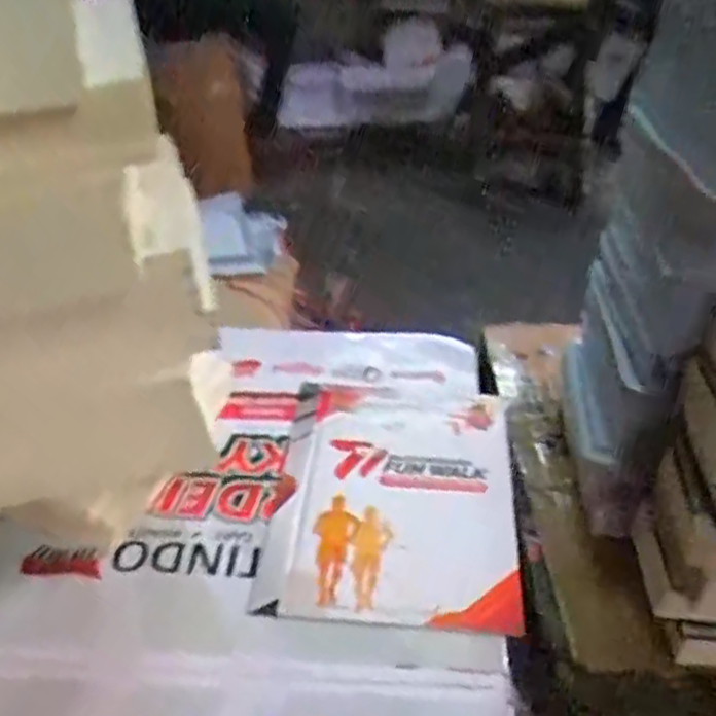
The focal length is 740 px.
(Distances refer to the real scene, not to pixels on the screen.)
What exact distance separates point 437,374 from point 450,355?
3.4 cm

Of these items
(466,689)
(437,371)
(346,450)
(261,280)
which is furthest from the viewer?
(261,280)

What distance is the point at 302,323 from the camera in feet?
6.927

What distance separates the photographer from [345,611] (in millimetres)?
449

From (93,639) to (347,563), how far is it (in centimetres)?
16.0

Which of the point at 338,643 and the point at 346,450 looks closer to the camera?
the point at 338,643

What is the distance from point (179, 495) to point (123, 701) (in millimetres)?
148

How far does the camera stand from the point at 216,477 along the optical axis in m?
0.531

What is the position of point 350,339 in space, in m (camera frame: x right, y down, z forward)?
(-0.007, -0.016, 0.657)

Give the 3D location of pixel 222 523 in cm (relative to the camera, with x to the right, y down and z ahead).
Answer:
(-9.3, 11.3, 50.4)

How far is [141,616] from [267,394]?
209 millimetres

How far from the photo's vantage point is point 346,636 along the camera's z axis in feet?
1.438

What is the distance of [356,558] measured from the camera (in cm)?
48.2

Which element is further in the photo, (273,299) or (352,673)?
(273,299)

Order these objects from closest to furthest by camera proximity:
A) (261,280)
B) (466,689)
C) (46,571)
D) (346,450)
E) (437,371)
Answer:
(466,689) < (46,571) < (346,450) < (437,371) < (261,280)

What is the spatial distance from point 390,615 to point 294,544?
0.079 meters

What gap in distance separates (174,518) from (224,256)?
1.791 m

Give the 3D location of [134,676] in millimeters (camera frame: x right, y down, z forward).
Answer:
(-128, 182, 421)

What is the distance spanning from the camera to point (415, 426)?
573mm

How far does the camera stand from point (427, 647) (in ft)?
1.420

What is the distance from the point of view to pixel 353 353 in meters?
0.640

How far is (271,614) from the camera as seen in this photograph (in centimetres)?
45.2
